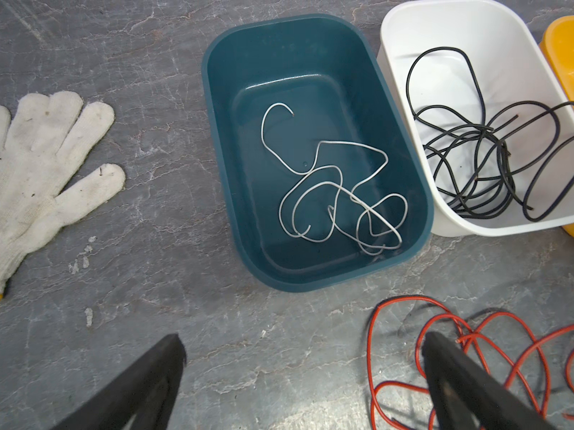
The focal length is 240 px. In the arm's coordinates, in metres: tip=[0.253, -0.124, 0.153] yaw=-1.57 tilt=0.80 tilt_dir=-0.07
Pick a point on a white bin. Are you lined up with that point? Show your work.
White bin: pixel (476, 25)
Where the gripper would land if it went straight down: (286, 321)
Error right in the image ≈ 0.218 m
Error up in the image ≈ 0.299 m
Image right, in the arm's axes = (cos(yaw), sin(yaw)) = (cos(-1.57), sin(-1.57)) = (0.001, -1.000)
Image up, in the arm's axes = (-sin(yaw), cos(yaw)) = (1.000, 0.001)
Move = error right × image right + error up × image up = 0.218 × (0.001, -1.000) + 0.299 × (1.000, 0.001) = (0.299, -0.218) m
Goal = tip + move = (0.253, -0.124) + (0.299, -0.218) = (0.552, -0.342) m
Distance to move = √(0.299² + (-0.218)²) = 0.370 m
Lined up (within 0.02 m)? 0.370 ≥ 0.02, so no
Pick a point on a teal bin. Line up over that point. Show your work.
Teal bin: pixel (302, 61)
Where the gripper would land if it went straight down: (286, 321)
Error right in the image ≈ 0.016 m
Error up in the image ≈ 0.265 m
Image right, in the arm's axes = (cos(yaw), sin(yaw)) = (cos(-1.57), sin(-1.57)) = (0.001, -1.000)
Image up, in the arm's axes = (-sin(yaw), cos(yaw)) = (1.000, 0.001)
Move = error right × image right + error up × image up = 0.016 × (0.001, -1.000) + 0.265 × (1.000, 0.001) = (0.265, -0.016) m
Goal = tip + move = (0.253, -0.124) + (0.265, -0.016) = (0.518, -0.140) m
Distance to move = √(0.265² + (-0.016)²) = 0.265 m
Lined up already (within 0.02 m)? 0.265 ≥ 0.02, so no
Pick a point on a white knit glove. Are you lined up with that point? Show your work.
White knit glove: pixel (12, 212)
Where the gripper would land if it went straight down: (286, 321)
Error right in the image ≈ -0.267 m
Error up in the image ≈ 0.096 m
Image right, in the arm's axes = (cos(yaw), sin(yaw)) = (cos(-1.57), sin(-1.57)) = (0.001, -1.000)
Image up, in the arm's axes = (-sin(yaw), cos(yaw)) = (1.000, 0.001)
Move = error right × image right + error up × image up = -0.267 × (0.001, -1.000) + 0.096 × (1.000, 0.001) = (0.096, 0.267) m
Goal = tip + move = (0.253, -0.124) + (0.096, 0.267) = (0.349, 0.143) m
Distance to move = √(0.096² + 0.267²) = 0.284 m
Lined up (within 0.02 m)? 0.284 ≥ 0.02, so no
